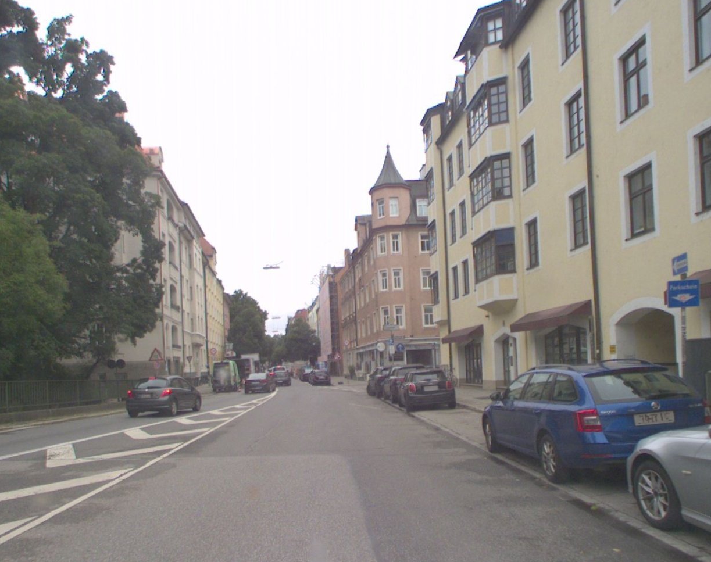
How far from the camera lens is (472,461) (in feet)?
29.2

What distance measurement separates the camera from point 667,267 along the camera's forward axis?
15351 mm

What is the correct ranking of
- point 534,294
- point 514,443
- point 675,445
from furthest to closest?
point 534,294 → point 514,443 → point 675,445

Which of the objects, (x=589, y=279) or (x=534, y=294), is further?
(x=534, y=294)

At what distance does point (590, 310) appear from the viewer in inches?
739

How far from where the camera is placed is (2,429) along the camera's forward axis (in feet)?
51.1

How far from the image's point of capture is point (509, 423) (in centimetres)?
878

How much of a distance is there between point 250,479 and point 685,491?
5283 millimetres

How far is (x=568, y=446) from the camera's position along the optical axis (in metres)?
6.71

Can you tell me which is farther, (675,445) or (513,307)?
(513,307)

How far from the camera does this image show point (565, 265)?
67.9 ft

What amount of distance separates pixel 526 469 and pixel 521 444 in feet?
1.21

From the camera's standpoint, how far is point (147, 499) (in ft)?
21.0

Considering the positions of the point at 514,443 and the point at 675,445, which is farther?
the point at 514,443

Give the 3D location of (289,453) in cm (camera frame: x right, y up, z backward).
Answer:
(-123, -314, -1000)

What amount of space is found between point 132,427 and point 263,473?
9.39 m

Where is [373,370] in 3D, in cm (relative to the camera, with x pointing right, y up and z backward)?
(180, -945, -5882)

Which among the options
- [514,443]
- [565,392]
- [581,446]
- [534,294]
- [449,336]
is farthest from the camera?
[449,336]

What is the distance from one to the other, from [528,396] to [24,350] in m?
25.2

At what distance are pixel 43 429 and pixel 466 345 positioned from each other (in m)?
23.0

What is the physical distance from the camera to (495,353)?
27.2 meters

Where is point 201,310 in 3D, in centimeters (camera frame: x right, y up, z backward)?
(-1821, -352, -6532)

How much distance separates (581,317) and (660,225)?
4.67m
